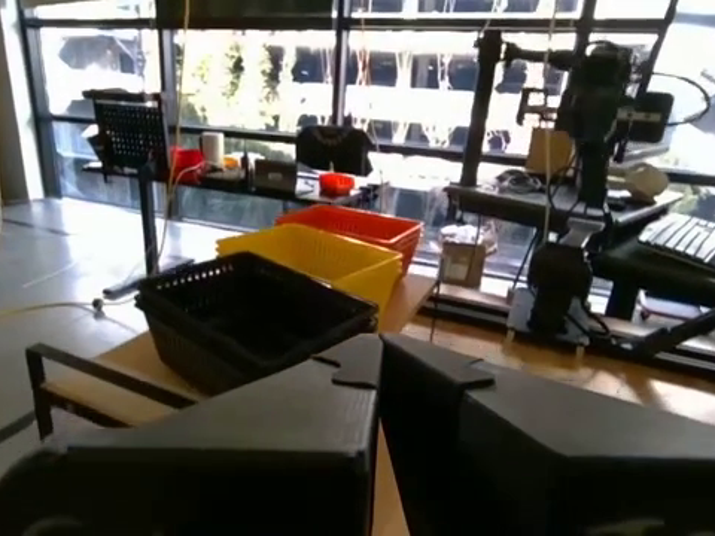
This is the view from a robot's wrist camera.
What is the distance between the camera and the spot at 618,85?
67.3 cm
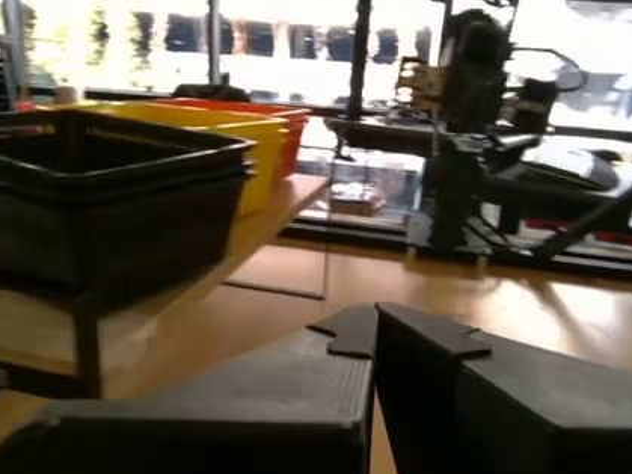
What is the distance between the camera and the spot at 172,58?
315.1 cm
